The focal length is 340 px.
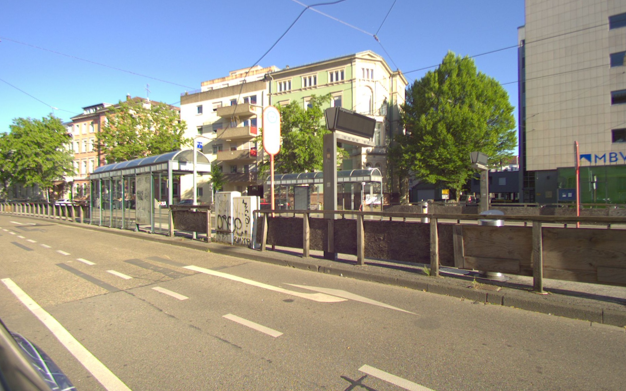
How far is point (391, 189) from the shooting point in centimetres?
4044

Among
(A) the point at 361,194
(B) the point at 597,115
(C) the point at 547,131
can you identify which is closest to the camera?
(A) the point at 361,194

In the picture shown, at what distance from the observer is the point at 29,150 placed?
50201 millimetres

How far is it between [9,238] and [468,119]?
97.9 feet

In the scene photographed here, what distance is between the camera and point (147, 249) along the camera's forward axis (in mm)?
9499

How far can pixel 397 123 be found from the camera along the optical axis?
39.5m

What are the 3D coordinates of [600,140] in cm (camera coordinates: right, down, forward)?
(2575, -482, 3050)

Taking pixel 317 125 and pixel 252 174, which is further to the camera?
pixel 252 174

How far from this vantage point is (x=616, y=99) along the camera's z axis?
33.6 m

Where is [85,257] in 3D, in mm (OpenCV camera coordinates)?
(-5760, 1526, 8417)

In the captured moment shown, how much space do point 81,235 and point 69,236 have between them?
1.28 ft

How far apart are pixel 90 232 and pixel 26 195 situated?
72.9m

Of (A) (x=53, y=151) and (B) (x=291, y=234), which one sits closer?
(B) (x=291, y=234)

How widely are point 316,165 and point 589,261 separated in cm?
2659

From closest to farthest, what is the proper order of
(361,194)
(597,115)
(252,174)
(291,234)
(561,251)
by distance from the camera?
(561,251)
(291,234)
(361,194)
(597,115)
(252,174)

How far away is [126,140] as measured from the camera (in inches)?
1679

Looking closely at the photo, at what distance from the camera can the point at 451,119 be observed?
28.7 meters

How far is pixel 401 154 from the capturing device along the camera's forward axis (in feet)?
109

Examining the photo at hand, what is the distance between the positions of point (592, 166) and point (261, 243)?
100ft

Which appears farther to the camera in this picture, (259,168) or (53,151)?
(53,151)

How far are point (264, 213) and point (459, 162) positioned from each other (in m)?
25.5

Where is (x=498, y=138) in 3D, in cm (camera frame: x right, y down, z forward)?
(1676, -498, 3056)

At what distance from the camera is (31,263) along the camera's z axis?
25.6 feet
